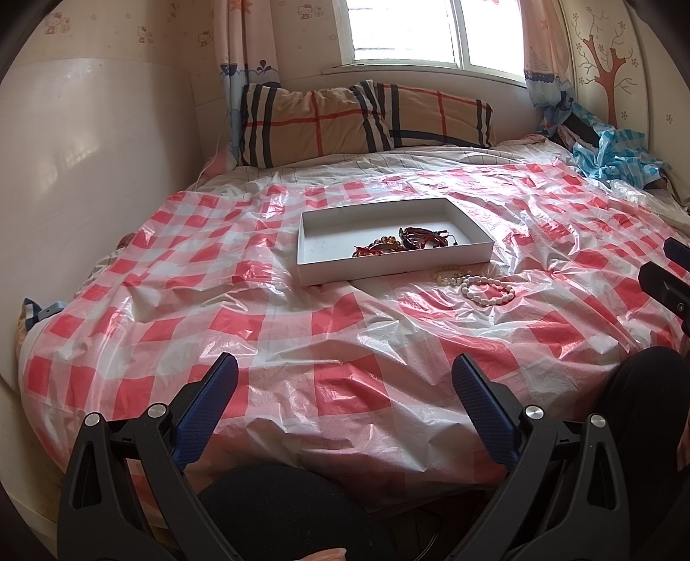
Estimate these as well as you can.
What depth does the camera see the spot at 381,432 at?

16.6cm

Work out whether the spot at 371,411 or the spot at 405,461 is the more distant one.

The spot at 371,411

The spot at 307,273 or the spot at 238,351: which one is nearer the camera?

The spot at 238,351

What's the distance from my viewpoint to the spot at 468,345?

20.1cm

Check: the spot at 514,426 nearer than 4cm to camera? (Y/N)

N

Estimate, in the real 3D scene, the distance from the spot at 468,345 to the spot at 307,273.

22.1cm

